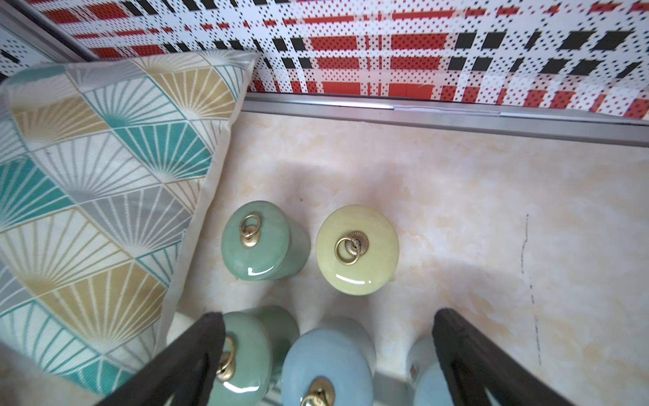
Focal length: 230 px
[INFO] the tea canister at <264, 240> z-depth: 9.3 in.
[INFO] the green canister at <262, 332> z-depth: 8.6 in.
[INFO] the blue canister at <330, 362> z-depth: 7.4 in.
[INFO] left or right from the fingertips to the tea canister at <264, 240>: Left.
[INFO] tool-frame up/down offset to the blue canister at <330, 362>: Down by 4.3 in.
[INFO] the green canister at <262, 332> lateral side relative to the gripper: Left.
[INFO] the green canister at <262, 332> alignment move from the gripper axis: Left by 2.5 in and down by 4.6 in.
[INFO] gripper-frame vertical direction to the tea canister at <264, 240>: Down.
